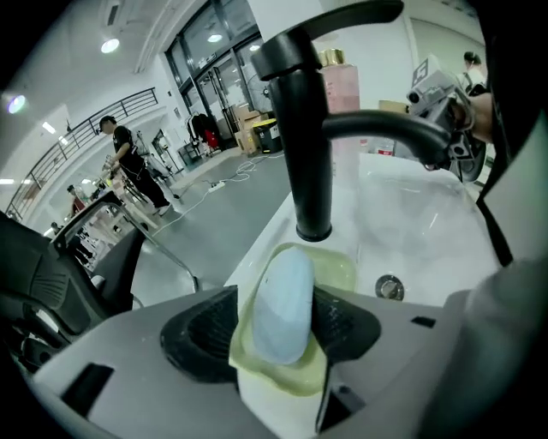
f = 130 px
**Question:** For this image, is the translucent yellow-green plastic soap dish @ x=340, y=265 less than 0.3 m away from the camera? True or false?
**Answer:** true

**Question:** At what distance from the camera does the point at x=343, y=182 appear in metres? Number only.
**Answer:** 0.210

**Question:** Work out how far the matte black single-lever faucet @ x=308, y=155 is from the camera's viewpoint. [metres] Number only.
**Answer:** 0.085

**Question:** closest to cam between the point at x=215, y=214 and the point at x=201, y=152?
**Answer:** point at x=215, y=214

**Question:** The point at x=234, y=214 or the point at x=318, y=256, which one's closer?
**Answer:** point at x=318, y=256

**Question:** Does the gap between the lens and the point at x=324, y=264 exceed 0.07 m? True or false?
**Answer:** true

